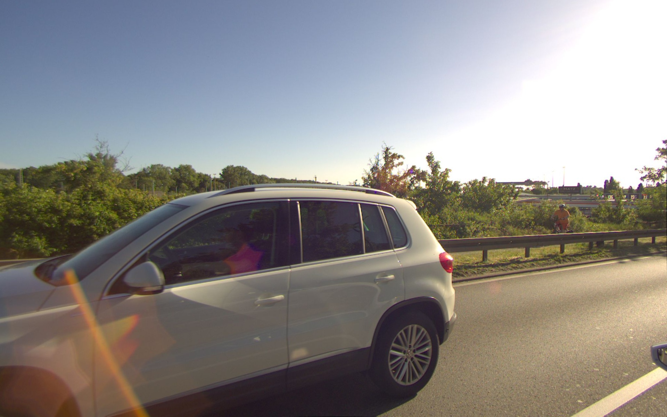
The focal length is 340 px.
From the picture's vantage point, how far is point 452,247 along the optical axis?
3.18 m

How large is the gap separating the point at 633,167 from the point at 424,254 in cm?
2630

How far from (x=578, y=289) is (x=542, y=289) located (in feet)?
2.49

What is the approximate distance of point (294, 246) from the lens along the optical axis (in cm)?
231

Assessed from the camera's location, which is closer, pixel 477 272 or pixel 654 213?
pixel 477 272

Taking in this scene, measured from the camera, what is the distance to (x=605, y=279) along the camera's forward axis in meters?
7.71

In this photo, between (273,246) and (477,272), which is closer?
(273,246)

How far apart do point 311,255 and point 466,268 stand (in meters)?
1.47

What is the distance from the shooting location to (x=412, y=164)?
1566cm

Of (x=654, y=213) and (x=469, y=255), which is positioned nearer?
(x=469, y=255)

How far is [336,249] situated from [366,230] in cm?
44

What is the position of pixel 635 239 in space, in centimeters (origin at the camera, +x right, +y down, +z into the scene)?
(1419, 129, 1622)

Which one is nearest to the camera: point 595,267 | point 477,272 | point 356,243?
point 356,243

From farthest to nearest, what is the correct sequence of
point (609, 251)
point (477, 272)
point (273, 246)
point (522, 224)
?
point (522, 224)
point (609, 251)
point (477, 272)
point (273, 246)

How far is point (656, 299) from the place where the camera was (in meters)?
5.89

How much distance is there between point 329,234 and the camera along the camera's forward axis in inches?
114

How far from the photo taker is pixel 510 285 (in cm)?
671

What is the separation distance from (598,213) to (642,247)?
14.9 meters

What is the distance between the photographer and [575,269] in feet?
28.4

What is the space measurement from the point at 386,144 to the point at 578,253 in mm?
9161

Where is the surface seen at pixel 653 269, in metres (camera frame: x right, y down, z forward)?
(8.32, 1.48, 8.95)

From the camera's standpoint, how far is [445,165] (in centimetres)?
1764

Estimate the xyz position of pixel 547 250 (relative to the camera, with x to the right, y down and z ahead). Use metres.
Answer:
(7.16, 1.27, 11.59)
